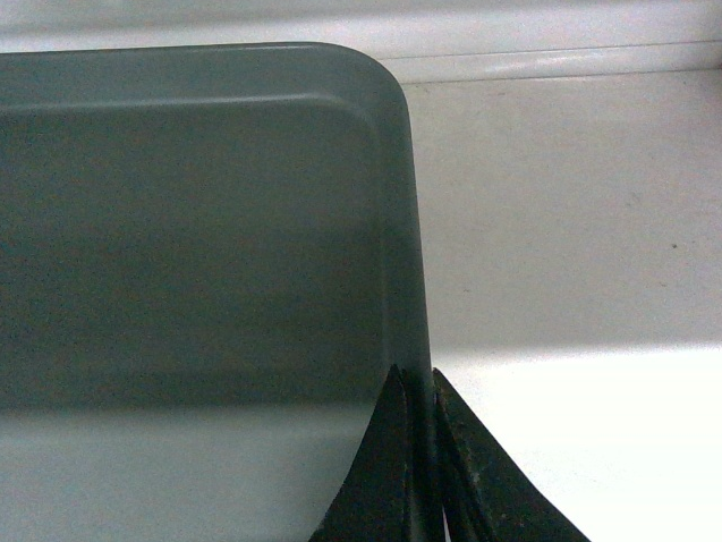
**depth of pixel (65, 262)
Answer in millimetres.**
Approx. 127 millimeters

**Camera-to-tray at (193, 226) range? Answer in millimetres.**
Approx. 133 millimeters

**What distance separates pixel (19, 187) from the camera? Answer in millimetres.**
Approx. 144 millimeters

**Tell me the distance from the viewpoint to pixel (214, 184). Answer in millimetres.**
Approx. 142 millimeters

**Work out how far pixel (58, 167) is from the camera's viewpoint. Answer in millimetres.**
Approx. 149 millimeters

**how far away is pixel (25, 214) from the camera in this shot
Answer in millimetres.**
Approx. 138 millimeters

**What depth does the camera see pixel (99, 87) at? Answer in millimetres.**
Approx. 160 millimeters

